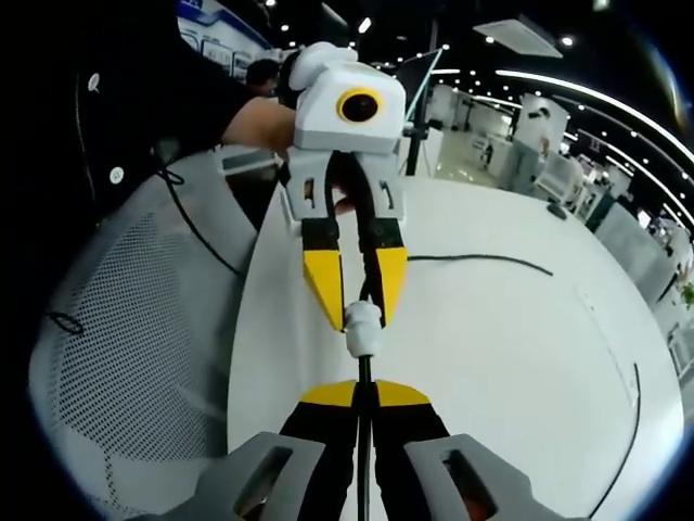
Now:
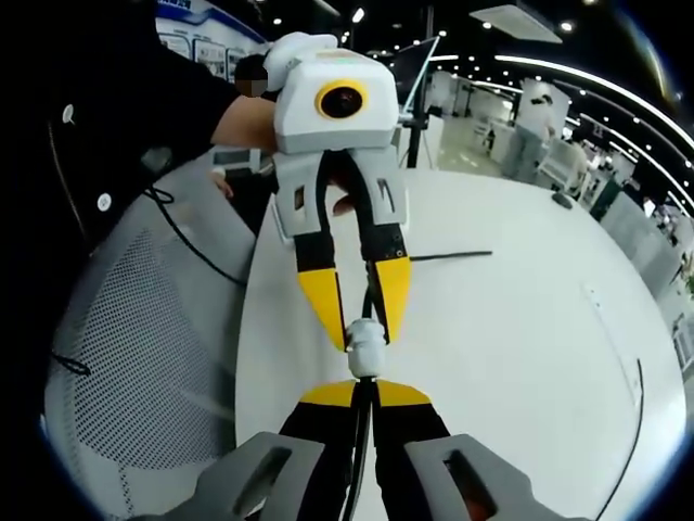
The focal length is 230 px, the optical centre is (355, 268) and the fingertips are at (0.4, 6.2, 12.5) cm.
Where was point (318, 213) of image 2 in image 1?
[326, 201]
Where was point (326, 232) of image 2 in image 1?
[332, 219]
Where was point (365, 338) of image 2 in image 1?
[363, 318]
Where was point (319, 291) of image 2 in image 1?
[322, 270]
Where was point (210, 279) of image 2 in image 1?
[211, 266]
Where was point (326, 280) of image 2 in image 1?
[330, 260]
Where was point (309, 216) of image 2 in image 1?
[317, 204]
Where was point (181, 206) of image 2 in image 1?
[188, 195]
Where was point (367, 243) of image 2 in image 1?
[366, 236]
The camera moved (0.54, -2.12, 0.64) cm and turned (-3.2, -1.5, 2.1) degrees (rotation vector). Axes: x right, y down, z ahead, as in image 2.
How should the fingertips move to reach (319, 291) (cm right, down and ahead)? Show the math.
Match in image 1: (322, 270)
Lens distortion: small
Corrected for the turn = (322, 270) rotated by (3.2, 1.5, -2.1) degrees = (328, 258)
Parallax in y = 258 - 291 = -33 px
Pixels from centre = 258 - 268 = -10 px
Depth = (focal length · move down - pixels from centre · move ahead) / parallax = (230 · (-2.12) - (-10) · 0.64) / (-33) = (-487.6 - (-6.4)) / (-33) = -481.2 / (-33) = 14.6 cm
Right of the camera = (x - centre x) · depth / focal length = (319 - 355) · 14.6 / 230 = -2.3 cm
Down from the camera = (y - centre y) · depth / focal length = (291 - 268) · 14.6 / 230 = 1.5 cm
From the fingertips = (right, down, depth) - fingertips = (-2.3, 1.5, 14.6) - (0.4, 6.2, 12.5) = (-2.7, -4.7, 2.1) cm
Between the fingers? no
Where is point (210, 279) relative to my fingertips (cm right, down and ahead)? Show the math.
Match in image 1: (211, 266)
Lens distortion: noticeable, but triangulation still works here
Corrected for the turn = (211, 266) rotated by (3.2, 1.5, -2.1) degrees = (219, 258)
Parallax in y = 258 - 279 = -21 px
Pixels from centre = 258 - 268 = -10 px
Depth = (focal length · move down - pixels from centre · move ahead) / parallax = (230 · (-2.12) - (-10) · 0.64) / (-21) = (-487.6 - (-6.4)) / (-21) = -481.2 / (-21) = 22.9 cm
Right of the camera ≈ -16.8 cm
Down from the camera ≈ 1.2 cm
From the fingertips = (right, down, depth) - fingertips = (-16.8, 1.2, 22.9) - (0.4, 6.2, 12.5) = (-17.2, -5.0, 10.4) cm
Between the fingers? no
